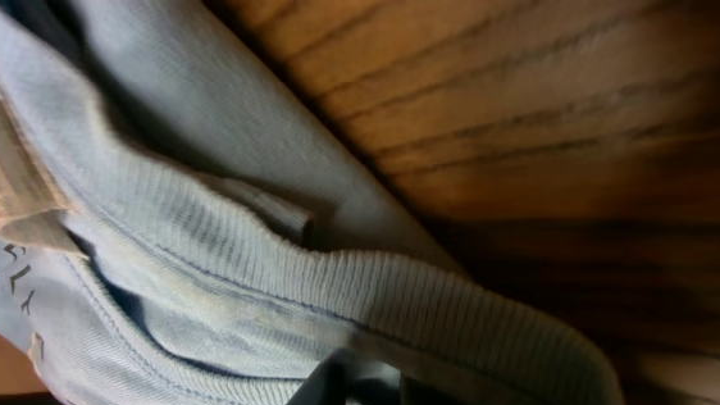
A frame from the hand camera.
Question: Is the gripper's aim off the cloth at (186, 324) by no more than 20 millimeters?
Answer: Nope.

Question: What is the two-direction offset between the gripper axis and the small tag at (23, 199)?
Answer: 100 millimeters to the left / 30 millimeters up.

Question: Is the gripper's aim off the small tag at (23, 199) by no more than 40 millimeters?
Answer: Nope.

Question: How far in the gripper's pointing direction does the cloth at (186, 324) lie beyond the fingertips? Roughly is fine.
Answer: 20 millimeters.

